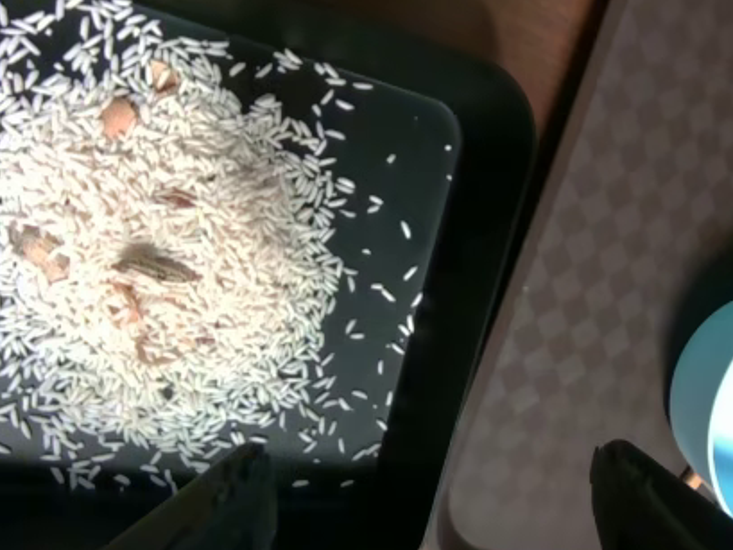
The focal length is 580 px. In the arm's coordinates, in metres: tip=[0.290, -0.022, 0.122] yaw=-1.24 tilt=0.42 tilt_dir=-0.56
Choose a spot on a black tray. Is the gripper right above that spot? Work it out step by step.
Black tray: at (350, 532)
Spot straight below the gripper: (310, 292)
Gap right in the picture ≈ 0.011 m
Gap up in the picture ≈ -0.096 m
Picture right, in the arm's axes = (cos(yaw), sin(yaw)) = (cos(-1.24), sin(-1.24)) = (0.325, -0.946)
Picture up, in the arm's axes = (-sin(yaw), cos(yaw)) = (0.946, 0.325)
Move = gap right × picture right + gap up × picture up = 0.011 × (0.325, -0.946) + (-0.096) × (0.946, 0.325) = (-0.087, -0.042) m
New position = tip + move = (0.290, -0.022) + (-0.087, -0.042) = (0.203, -0.064) m
Distance to move = √((-0.087)² + (-0.042)²) = 0.097 m
Lined up (within 0.02 m)? 0.097 ≥ 0.02, so no
